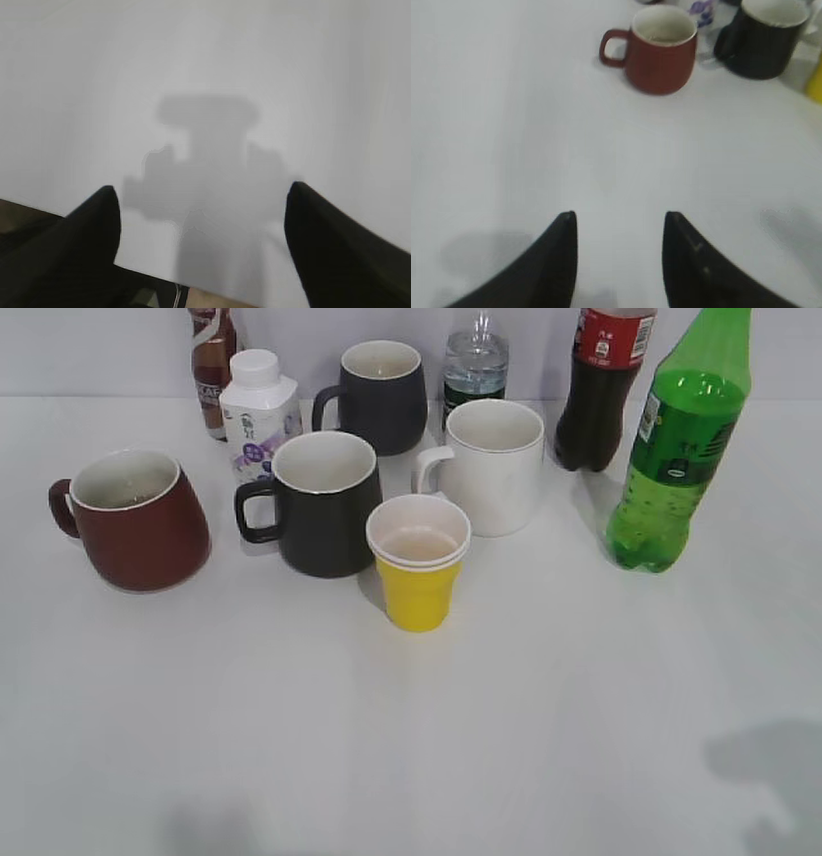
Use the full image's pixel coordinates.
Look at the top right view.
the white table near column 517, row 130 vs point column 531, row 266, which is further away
the white table near column 517, row 130
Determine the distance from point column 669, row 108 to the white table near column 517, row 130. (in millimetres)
188 millimetres
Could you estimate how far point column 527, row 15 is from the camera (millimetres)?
533 millimetres
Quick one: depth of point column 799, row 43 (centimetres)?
50.9 centimetres
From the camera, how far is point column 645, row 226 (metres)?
0.328 metres
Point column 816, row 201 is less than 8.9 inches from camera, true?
no
